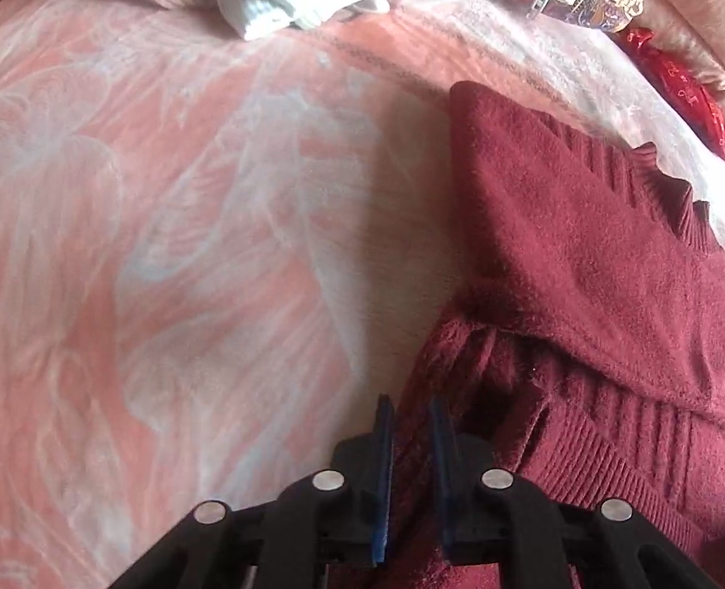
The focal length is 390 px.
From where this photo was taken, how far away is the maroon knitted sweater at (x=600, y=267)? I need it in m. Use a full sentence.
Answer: In this image, the depth of the maroon knitted sweater at (x=600, y=267) is roughly 0.201 meters.
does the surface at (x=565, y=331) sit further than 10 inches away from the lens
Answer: No
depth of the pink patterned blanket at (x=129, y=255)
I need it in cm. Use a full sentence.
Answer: The camera sees the pink patterned blanket at (x=129, y=255) at a depth of 16.3 centimeters.
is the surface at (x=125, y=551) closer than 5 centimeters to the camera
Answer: No
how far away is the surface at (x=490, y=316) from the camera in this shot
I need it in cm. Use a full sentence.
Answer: The surface at (x=490, y=316) sits 15.7 centimeters from the camera.
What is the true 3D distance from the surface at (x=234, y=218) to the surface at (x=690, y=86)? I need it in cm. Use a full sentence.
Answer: Measured point to point, the surface at (x=234, y=218) and the surface at (x=690, y=86) are 74.2 centimeters apart.
